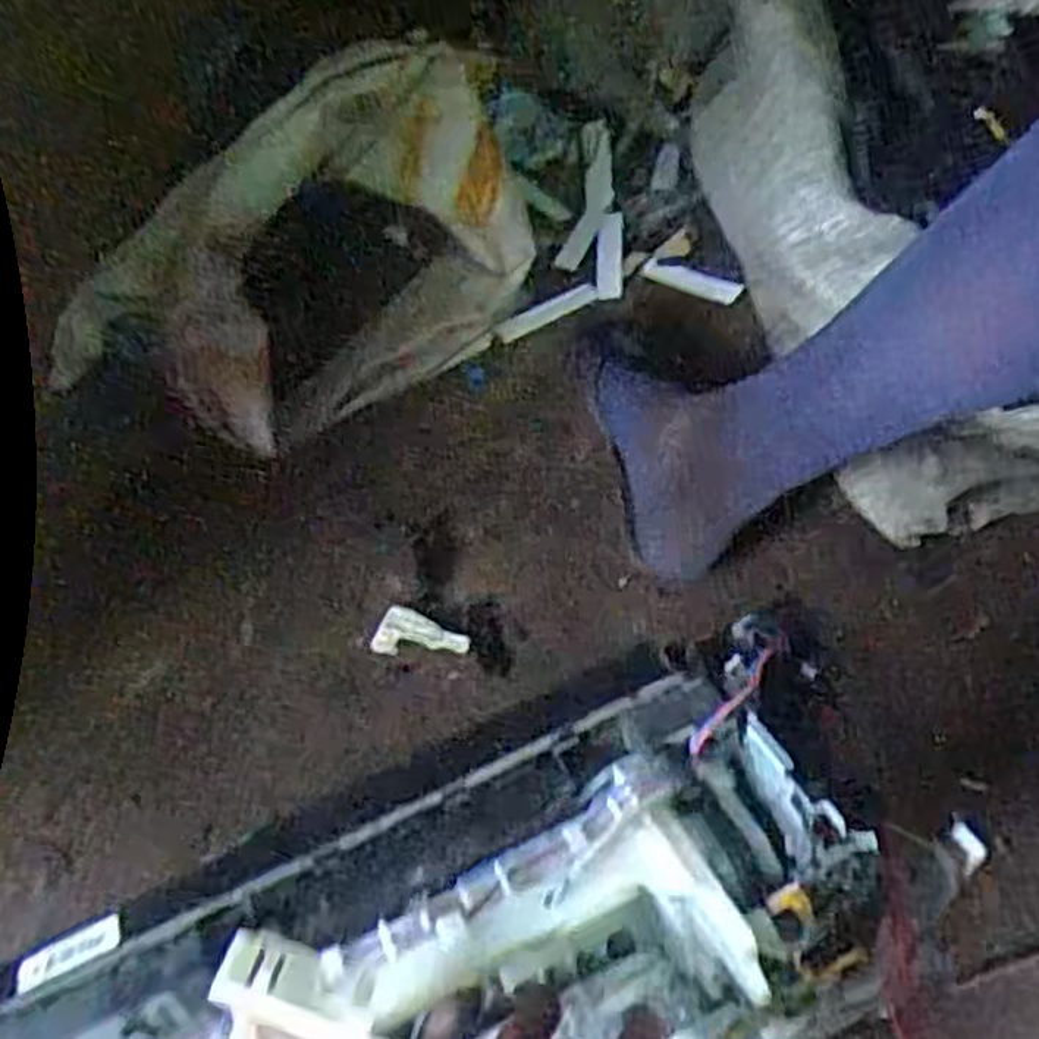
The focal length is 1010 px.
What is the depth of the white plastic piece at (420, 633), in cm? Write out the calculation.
Endpoints: (369, 642), (471, 642)
Actual size ≈ 7.7 cm
Size in the image = 471 - 369 = 102 px
Distance from the camera = focal length × actual size / size in the image = 1010 × 7.7 / 102 = 76.2 cm
